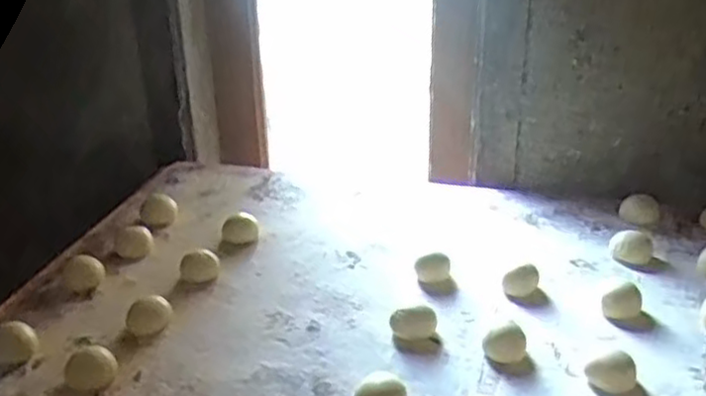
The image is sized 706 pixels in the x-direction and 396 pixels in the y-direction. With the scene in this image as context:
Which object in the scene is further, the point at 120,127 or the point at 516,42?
the point at 120,127

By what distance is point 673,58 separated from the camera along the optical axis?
29.63 inches

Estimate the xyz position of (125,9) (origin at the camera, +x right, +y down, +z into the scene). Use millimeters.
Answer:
(-281, -233, 888)

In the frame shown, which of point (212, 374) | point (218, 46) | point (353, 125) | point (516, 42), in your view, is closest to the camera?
point (212, 374)

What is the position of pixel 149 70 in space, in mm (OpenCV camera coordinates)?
(-263, -164, 927)

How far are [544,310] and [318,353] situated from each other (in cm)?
18.5

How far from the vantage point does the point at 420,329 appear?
21.26 inches

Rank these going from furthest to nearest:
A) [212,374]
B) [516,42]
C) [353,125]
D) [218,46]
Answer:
[353,125] > [218,46] > [516,42] > [212,374]

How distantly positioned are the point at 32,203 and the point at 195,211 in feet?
1.561

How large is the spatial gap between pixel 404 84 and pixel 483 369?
1.833ft

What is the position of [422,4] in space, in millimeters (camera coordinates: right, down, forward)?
(87, -243, 902)

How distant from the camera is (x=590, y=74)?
747 mm

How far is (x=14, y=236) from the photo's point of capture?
3.734ft

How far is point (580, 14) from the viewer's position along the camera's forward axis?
0.750m

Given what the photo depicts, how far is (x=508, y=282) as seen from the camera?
59.3cm

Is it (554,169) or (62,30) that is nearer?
(554,169)

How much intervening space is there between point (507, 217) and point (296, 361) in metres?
0.306

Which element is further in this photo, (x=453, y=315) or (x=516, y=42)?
(x=516, y=42)

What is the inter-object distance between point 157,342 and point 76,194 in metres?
0.617

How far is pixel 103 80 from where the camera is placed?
975mm

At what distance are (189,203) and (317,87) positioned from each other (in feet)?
1.516

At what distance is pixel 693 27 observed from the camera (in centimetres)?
66.0

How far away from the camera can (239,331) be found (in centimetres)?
56.8
